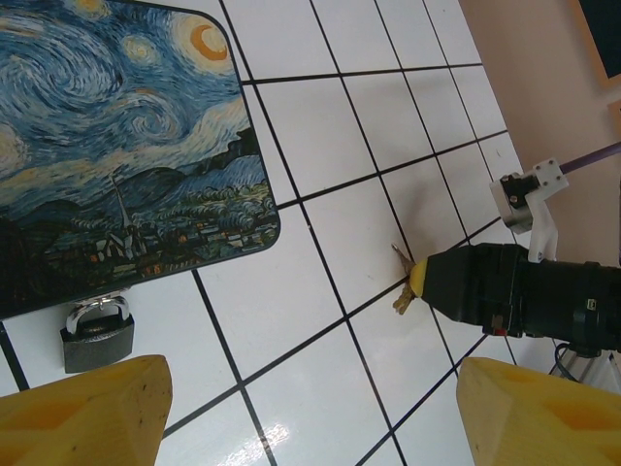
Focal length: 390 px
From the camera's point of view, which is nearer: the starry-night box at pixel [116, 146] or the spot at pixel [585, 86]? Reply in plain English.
The starry-night box at pixel [116, 146] is the nearer one.
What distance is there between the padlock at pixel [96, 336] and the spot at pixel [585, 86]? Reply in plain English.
I get 24.3 inches.
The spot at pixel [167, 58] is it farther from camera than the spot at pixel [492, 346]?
no
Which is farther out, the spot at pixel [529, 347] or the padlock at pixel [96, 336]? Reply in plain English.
The more distant is the spot at pixel [529, 347].
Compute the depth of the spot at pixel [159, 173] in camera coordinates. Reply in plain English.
Looks like 6.6 inches.
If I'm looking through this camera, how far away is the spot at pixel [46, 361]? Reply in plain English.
That's 7.5 inches.
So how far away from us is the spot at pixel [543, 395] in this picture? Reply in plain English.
Estimated at 2.7 inches.
